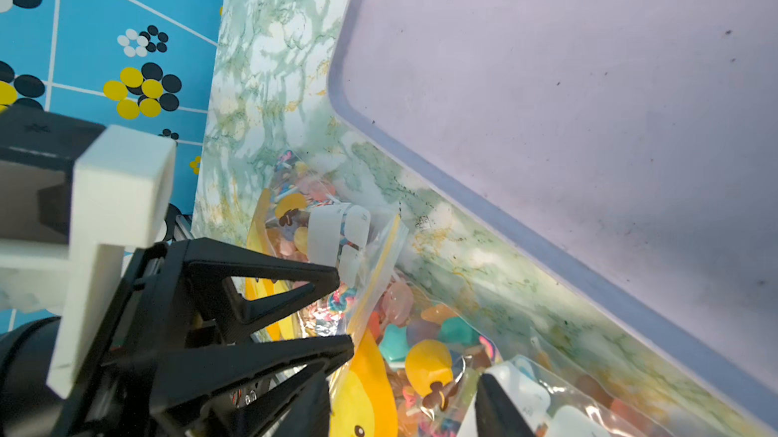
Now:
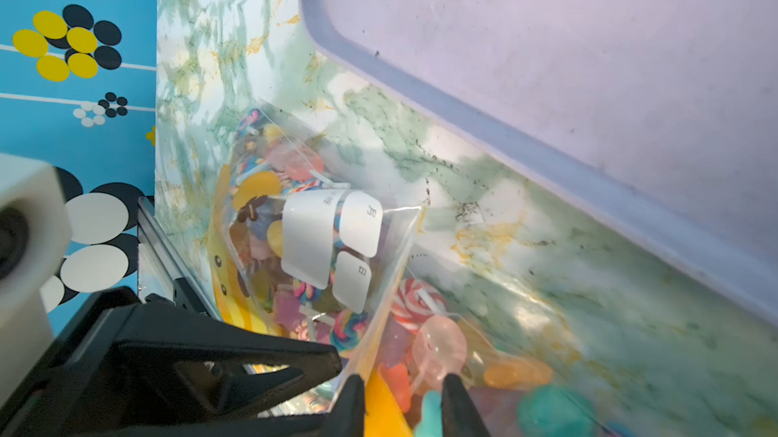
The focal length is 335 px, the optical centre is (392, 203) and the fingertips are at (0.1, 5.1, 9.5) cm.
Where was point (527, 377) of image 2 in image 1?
[443, 313]
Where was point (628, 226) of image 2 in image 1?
[495, 227]
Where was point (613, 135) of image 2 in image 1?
[490, 179]
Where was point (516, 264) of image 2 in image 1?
[446, 253]
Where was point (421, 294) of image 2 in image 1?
[393, 274]
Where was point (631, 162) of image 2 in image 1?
[499, 193]
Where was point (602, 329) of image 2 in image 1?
[487, 288]
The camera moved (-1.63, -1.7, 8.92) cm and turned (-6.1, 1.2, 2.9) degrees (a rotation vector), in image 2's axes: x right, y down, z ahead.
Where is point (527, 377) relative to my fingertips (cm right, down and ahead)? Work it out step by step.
Match in image 1: (443, 313)
Lens distortion: small
Corrected for the turn = (443, 313) rotated by (6.1, -1.2, -2.9) degrees = (439, 272)
Parallax in y = 272 - 377 = -105 px
Pixels from centre = 272 - 203 = 69 px
Depth = (focal length * move down - pixels from centre * move ahead) / parallax = (335 * (-1.7) - 69 * 8.92) / (-105) = (-569.5 - 615.48) / (-105) = -1184.98 / (-105) = 11.3 cm
Right of the camera ~ 4.5 cm
Down from the camera ~ 5.4 cm
Offset = (right, down, depth) - fingertips = (4.5, 5.4, 11.3) - (0.1, 5.1, 9.5) = (4.4, 0.3, 1.8) cm
Would the fingertips close on that exact spot? maybe
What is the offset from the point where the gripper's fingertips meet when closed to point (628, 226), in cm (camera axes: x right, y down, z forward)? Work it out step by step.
Match in image 1: (495, 227)
Lens distortion: small
Corrected for the turn = (495, 227) rotated by (6.1, -1.2, -2.9) degrees = (487, 186)
Parallax in x = 487 - 628 = -141 px
Pixels from centre = 487 - 392 = 95 px
Depth = (focal length * move right - pixels from centre * move ahead) / parallax = (335 * (-1.63) - 95 * 8.92) / (-141) = (-546.05 - 847.4) / (-141) = -1393.45 / (-141) = 9.9 cm
Right of the camera = (x - centre x) * depth / focal length = (628 - 392) * 9.9 / 335 = 7.0 cm
Down from the camera = (y - centre y) * depth / focal length = (226 - 203) * 9.9 / 335 = 0.7 cm
Offset = (right, down, depth) - fingertips = (7.0, 0.7, 9.9) - (0.1, 5.1, 9.5) = (6.9, -4.4, 0.4) cm
Would the fingertips close on that exact spot? no
